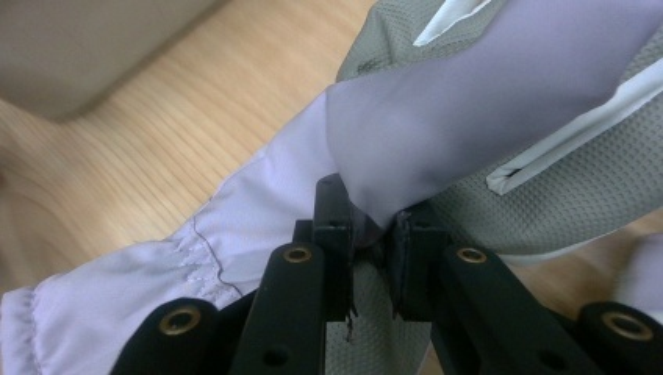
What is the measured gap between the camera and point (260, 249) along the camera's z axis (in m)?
0.127

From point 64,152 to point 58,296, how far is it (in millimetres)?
90

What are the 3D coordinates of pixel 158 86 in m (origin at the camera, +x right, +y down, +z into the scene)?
(-0.106, -0.062, 0.208)

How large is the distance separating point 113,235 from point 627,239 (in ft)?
0.798

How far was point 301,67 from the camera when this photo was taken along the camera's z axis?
20.1cm

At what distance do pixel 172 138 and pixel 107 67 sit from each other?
0.191 ft

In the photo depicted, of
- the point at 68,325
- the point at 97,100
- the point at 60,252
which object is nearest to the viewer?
the point at 68,325

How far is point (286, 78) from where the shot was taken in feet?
0.653

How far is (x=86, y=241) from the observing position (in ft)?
0.577

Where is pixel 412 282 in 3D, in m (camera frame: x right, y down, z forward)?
(0.019, 0.022, 0.079)

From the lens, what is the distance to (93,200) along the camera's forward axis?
0.605ft

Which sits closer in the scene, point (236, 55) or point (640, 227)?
point (640, 227)

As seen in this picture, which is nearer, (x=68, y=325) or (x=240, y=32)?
(x=68, y=325)

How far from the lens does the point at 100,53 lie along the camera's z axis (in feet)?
0.620

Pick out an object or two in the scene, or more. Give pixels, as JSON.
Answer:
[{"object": "cloth", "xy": [407, 133]}]

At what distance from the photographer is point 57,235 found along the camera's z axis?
0.588 ft

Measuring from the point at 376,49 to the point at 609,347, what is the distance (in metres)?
0.146

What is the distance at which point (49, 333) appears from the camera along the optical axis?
0.142 metres
